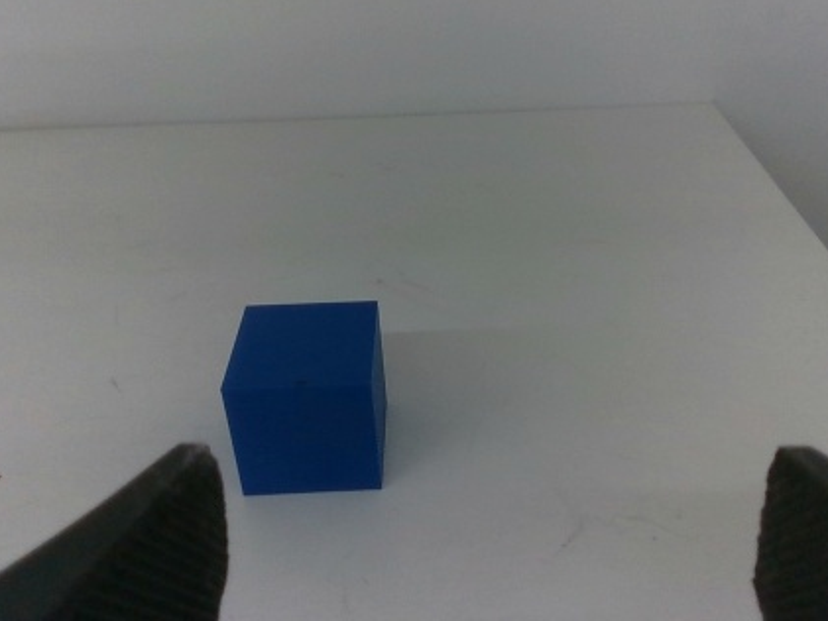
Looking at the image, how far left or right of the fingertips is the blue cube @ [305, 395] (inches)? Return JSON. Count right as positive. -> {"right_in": -2.1}
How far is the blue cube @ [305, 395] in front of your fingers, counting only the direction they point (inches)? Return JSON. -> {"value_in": 6.4}
